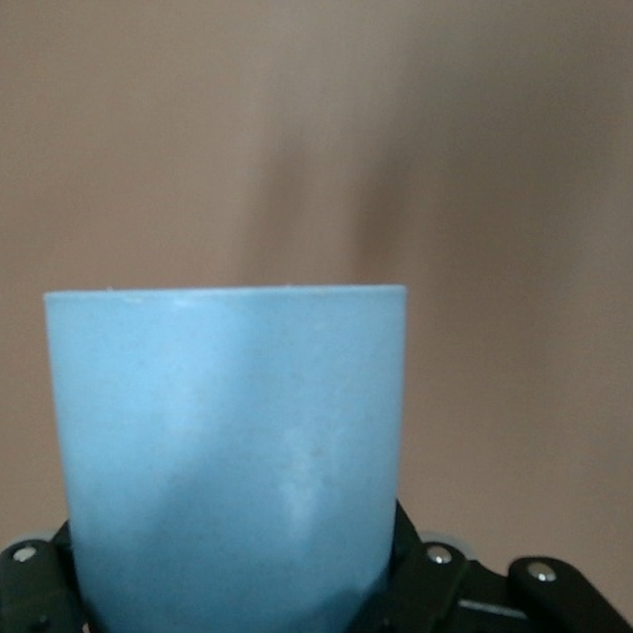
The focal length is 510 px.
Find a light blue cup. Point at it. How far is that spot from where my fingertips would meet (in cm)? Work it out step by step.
Where the fingertips would meet: at (246, 515), depth ≈ 16.4 cm
Light blue cup: at (228, 416), depth ≈ 8.4 cm
Forward = object depth - fingertip depth = 8.4 - 16.4 = -8.0 cm
Right of the fingertips ≈ 0.2 cm
Down from the fingertips ≈ -4.7 cm
Straight-line distance = √(forward² + right² + down²) = √((-8.0)² + 0.2² + (-4.7)²) = 9.3 cm
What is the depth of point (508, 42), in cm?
49.2
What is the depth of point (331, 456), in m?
0.09
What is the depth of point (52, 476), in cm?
50.8
